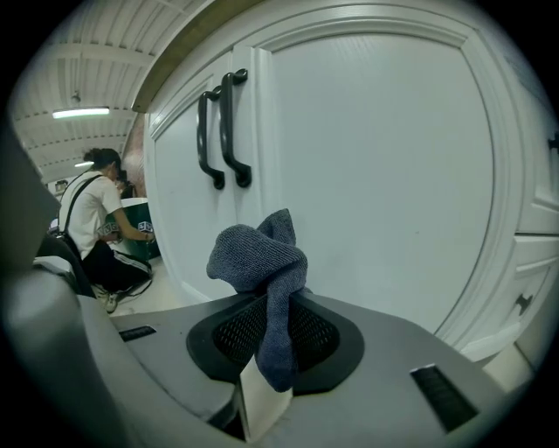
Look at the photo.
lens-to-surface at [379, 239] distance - 3.3 inches
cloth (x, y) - [259, 256]
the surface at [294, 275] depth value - 3.8 inches
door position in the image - [384, 167]
